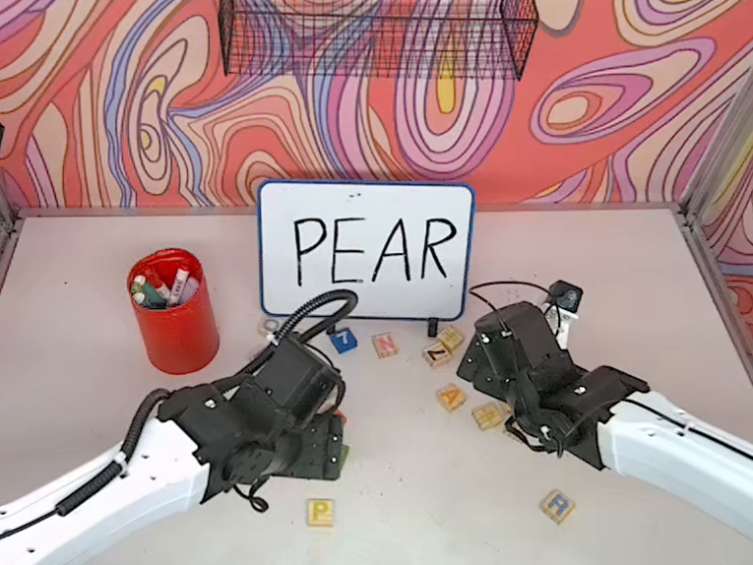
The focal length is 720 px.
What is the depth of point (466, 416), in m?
0.98
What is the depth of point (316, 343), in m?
0.72
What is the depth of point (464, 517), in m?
0.89
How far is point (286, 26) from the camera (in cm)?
101.8
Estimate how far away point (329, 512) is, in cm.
88.7
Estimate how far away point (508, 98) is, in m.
1.11
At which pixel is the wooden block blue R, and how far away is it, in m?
(557, 505), 0.894 m
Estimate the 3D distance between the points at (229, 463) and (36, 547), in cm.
15.4
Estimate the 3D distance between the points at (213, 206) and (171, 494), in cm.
80.0
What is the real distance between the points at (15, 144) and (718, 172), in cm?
115.0
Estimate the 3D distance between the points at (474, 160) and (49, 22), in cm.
68.6
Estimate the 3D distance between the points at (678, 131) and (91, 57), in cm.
92.0
